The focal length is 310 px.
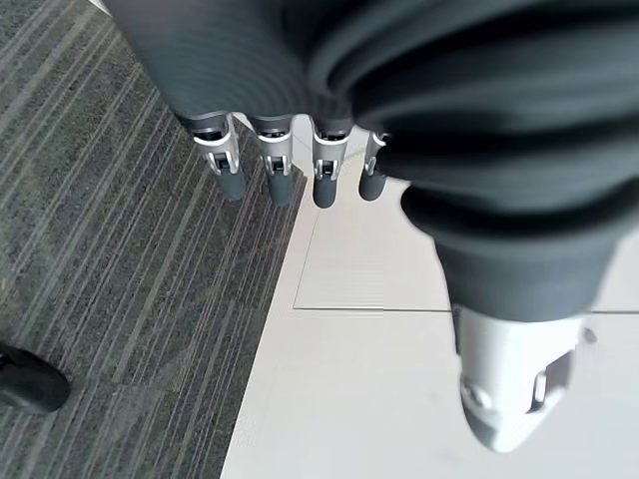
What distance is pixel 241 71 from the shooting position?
0.068 m

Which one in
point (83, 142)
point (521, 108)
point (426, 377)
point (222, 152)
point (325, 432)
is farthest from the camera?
point (83, 142)

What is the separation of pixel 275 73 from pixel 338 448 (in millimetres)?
514

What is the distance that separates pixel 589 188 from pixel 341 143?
10.3cm

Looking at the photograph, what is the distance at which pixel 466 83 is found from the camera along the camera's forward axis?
44 millimetres

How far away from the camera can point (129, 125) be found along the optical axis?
1.907ft

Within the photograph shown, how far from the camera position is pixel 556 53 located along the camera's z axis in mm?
37

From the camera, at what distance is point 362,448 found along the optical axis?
1.439ft

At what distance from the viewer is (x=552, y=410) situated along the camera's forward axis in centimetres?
31.3

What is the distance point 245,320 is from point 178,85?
0.665 metres

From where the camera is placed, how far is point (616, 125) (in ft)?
0.134

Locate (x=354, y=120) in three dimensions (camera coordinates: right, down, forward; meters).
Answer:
(0.006, -0.030, 0.069)

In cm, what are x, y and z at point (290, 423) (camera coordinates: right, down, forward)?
(-6.5, 29.5, 55.4)

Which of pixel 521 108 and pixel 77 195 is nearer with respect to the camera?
pixel 521 108

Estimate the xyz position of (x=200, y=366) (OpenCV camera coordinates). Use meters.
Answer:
(-0.251, 0.217, 0.619)

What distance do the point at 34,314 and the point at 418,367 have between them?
0.568 m

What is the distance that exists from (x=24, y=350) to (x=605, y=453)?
70.8 cm

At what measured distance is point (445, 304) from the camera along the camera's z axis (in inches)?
17.17

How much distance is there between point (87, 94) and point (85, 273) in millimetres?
313

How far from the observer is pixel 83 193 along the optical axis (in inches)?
20.55

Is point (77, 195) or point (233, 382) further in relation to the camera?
point (233, 382)

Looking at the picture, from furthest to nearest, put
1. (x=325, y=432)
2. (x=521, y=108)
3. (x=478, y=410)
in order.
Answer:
(x=325, y=432) > (x=478, y=410) > (x=521, y=108)
